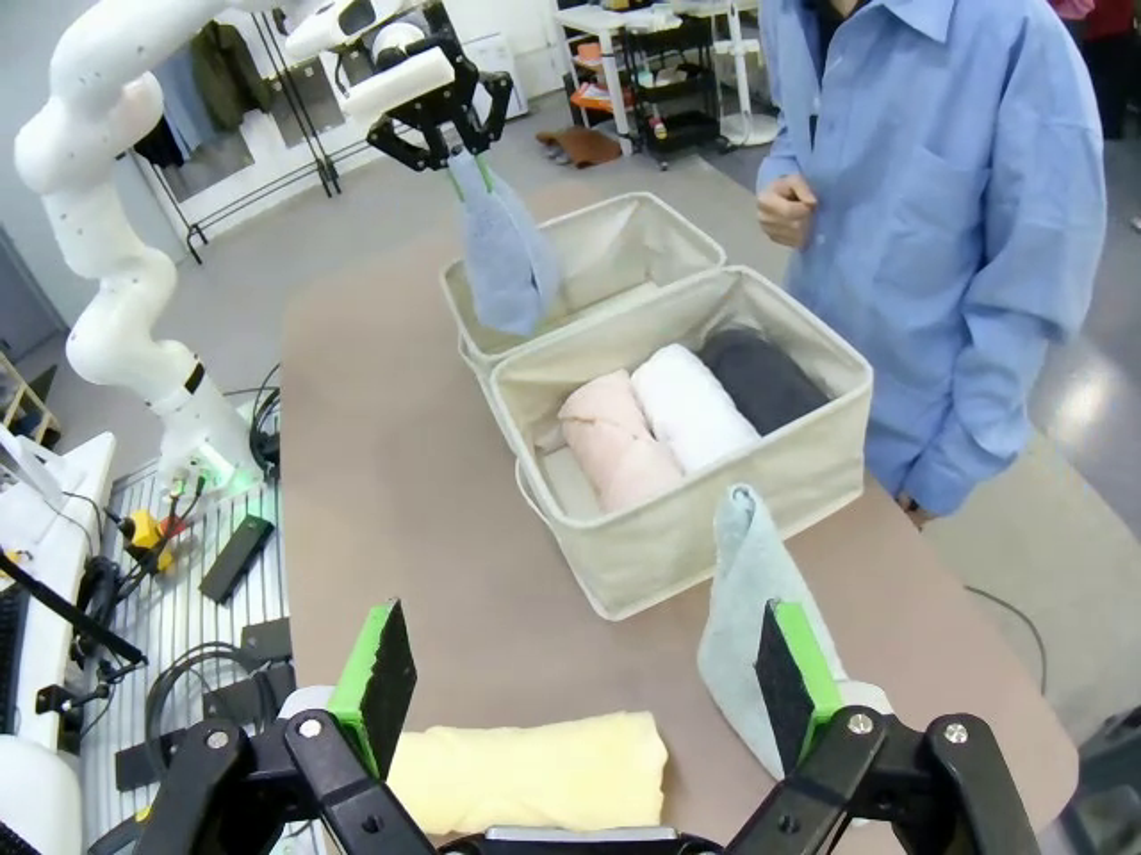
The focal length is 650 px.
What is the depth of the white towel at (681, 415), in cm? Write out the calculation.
Real size: about 7.7 cm
Edges: (655, 436), (720, 386)
Size in pixels = sqrt((720 - 655)^2 + (436 - 386)^2) = 82 px
Depth = focal length * real size / size in pixels = 650 * 7.7 / 82 = 61.0 cm
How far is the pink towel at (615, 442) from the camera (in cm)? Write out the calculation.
Real size: about 7.0 cm
Edges: (579, 462), (647, 426)
Size in pixels = sqrt((647 - 579)^2 + (462 - 426)^2) = 77 px
Depth = focal length * real size / size in pixels = 650 * 7.0 / 77 = 59.1 cm
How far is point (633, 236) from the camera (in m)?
0.802
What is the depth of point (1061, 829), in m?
0.897
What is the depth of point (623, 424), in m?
0.586
